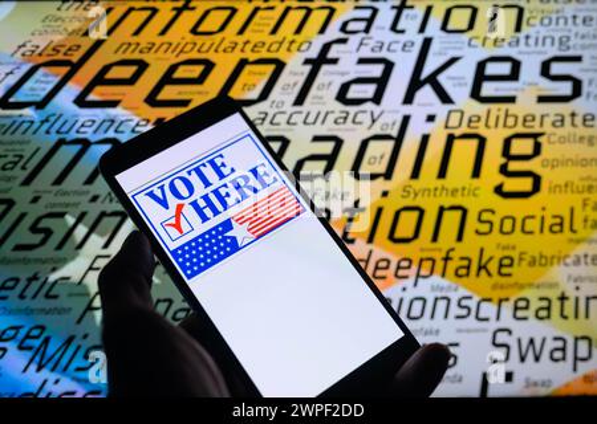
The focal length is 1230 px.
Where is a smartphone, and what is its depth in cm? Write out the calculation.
Position in the image: (256, 256)
Opposite edges: (147, 131), (368, 386)
Apparent span = √((368 − 147)² + (386 − 131)²) = 337 px
Real span ≈ 13.5 cm
Depth = focal length × real span / apparent span = 1230 × 13.5 / 337 = 49.3 cm
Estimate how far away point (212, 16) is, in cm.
63.8
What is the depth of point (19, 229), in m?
0.545
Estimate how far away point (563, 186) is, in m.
0.551
